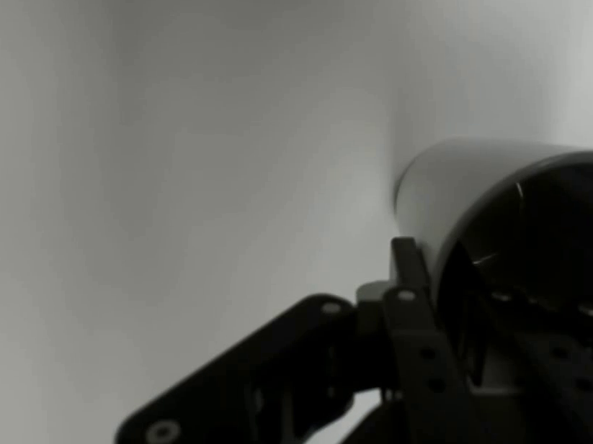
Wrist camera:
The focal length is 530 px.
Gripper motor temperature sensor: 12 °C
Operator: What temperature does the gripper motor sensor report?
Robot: The sensor reports a temperature of 12 °C.
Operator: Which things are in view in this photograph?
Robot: A pale cup and a black mechanical gripper are visible against a plain grey surface.
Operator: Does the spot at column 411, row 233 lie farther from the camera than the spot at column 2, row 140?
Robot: No
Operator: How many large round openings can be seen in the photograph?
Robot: There is one large round opening.
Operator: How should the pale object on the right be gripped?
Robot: Gently, by its rim.
